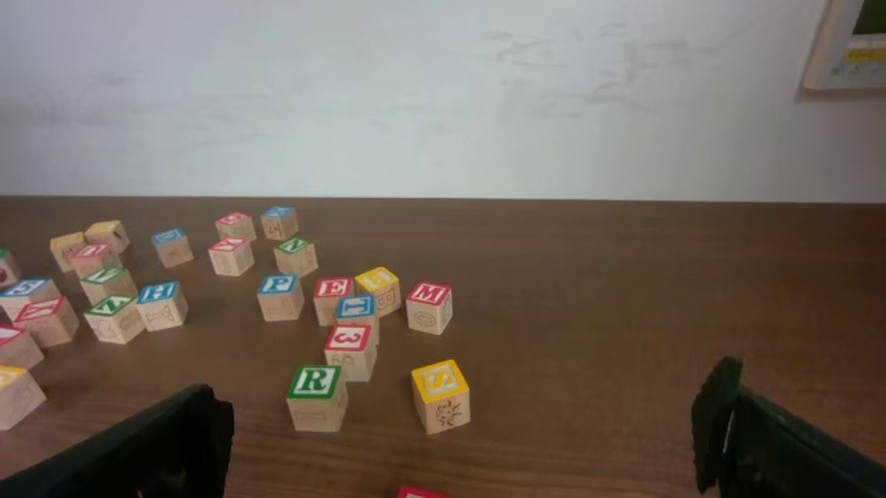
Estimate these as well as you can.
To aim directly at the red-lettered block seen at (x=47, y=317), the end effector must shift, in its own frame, down.
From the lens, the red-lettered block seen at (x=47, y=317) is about 38.0 cm away.
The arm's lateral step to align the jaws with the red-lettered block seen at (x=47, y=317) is 33.6 cm left.
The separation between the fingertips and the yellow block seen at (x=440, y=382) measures 20.4 cm.
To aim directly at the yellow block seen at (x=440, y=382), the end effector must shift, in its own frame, down.
